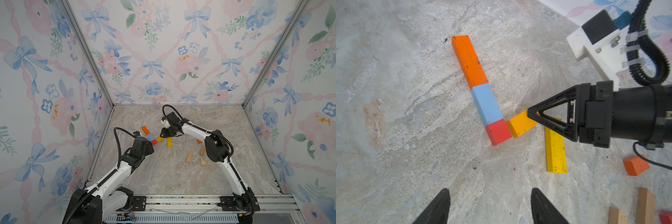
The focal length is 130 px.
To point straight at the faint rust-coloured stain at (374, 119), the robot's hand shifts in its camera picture up.
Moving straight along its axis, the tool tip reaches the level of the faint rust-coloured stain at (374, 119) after 80 mm.
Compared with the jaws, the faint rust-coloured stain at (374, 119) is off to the left.
